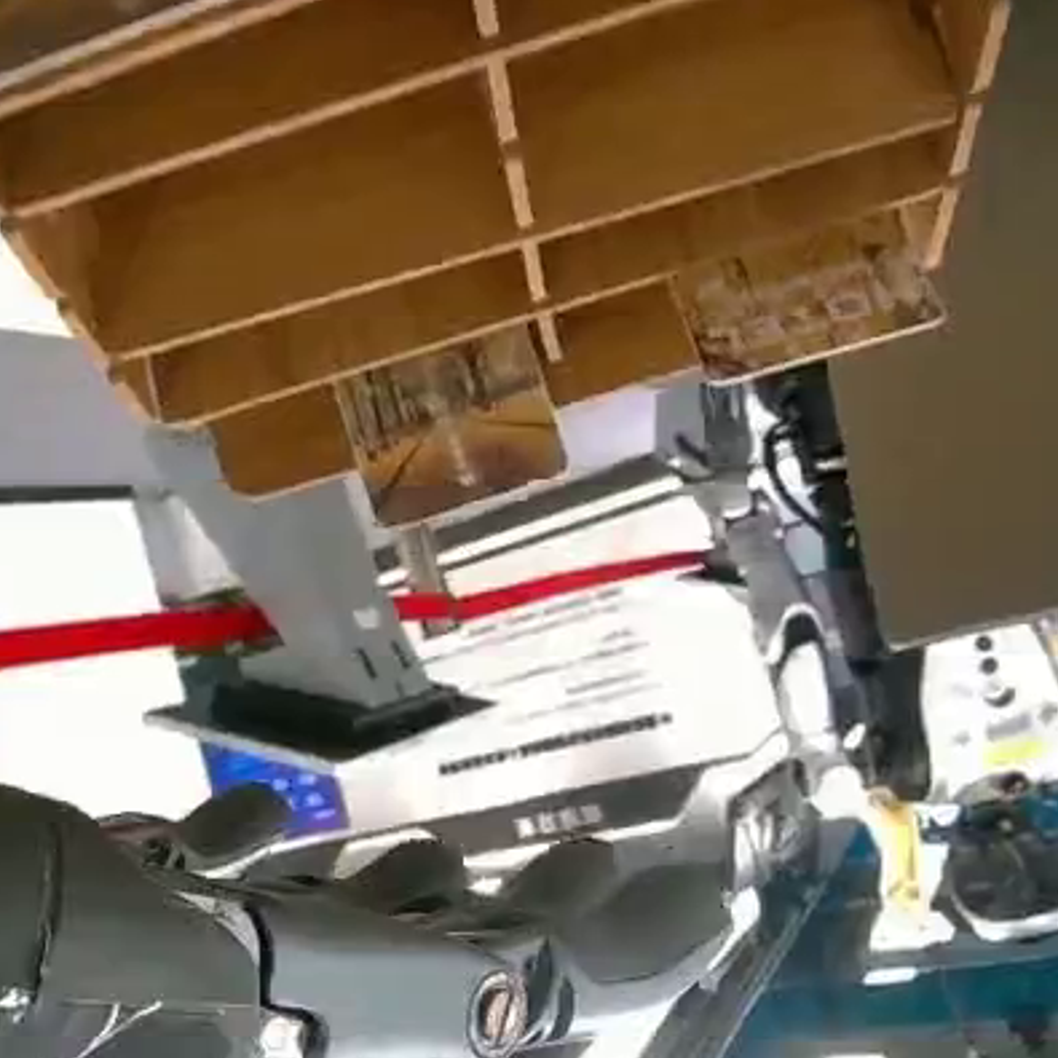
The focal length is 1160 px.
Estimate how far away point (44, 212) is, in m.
0.25
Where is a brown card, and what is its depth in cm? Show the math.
Location: (448, 416)
Endpoints: (357, 458), (546, 399)
Apparent size = √((546 − 357)² + (458 − 399)²) = 198 px
Real size ≈ 5.4 cm
Depth = focal length × real size / apparent size = 1160 × 5.4 / 198 = 31.6 cm
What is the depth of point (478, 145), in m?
0.27
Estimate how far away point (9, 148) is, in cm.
23.4
